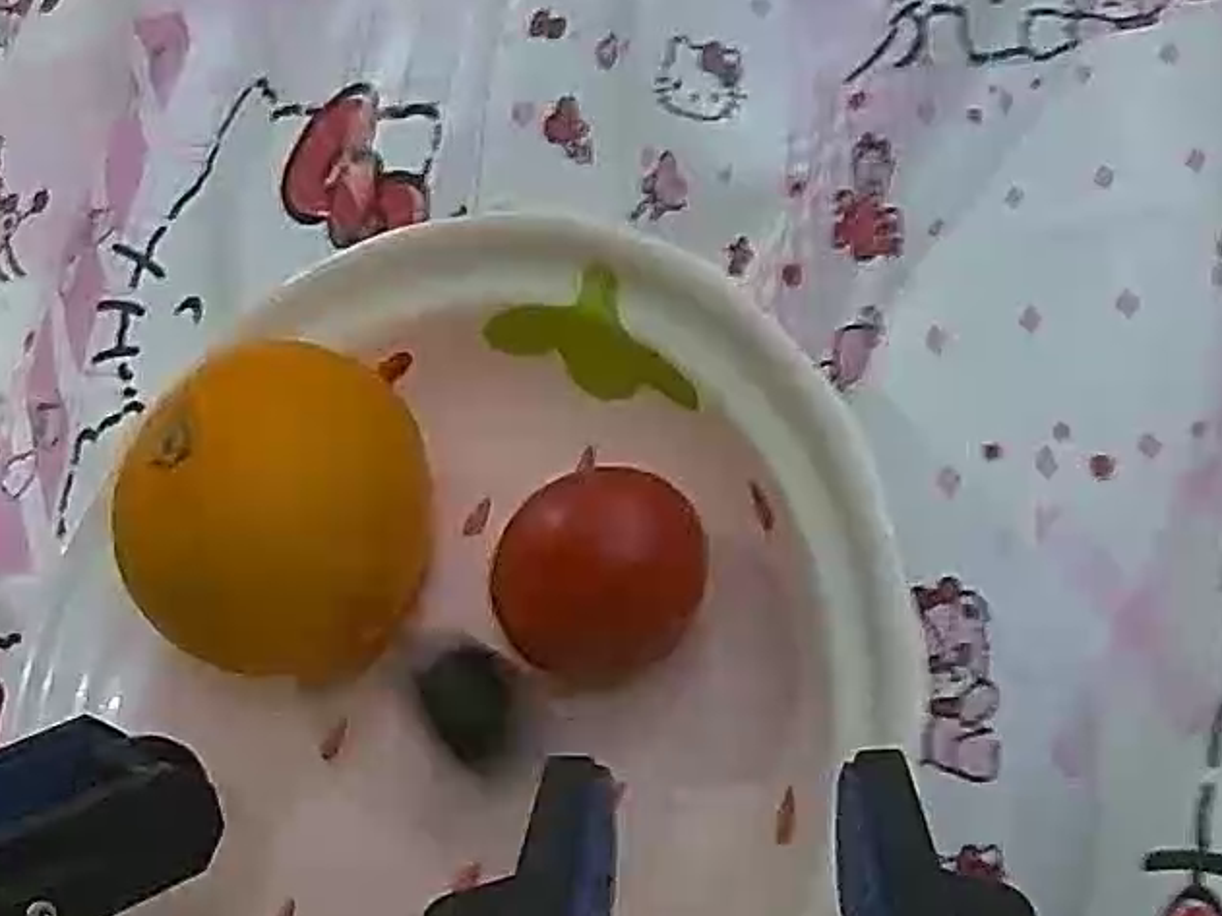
Suppose a light puff of air blows the red tomato at [597, 578] slightly toward the camera's left. Do the red tomato at [597, 578] and the orange fruit at [275, 490] end up closer together or further apart?
1: further apart 2: closer together
2
If the red tomato at [597, 578] and the orange fruit at [275, 490] traded places in a tray, with the red tomato at [597, 578] moving to where the orange fruit at [275, 490] is, which way in the image would the red tomato at [597, 578] move, right or left?
1: right 2: left
2
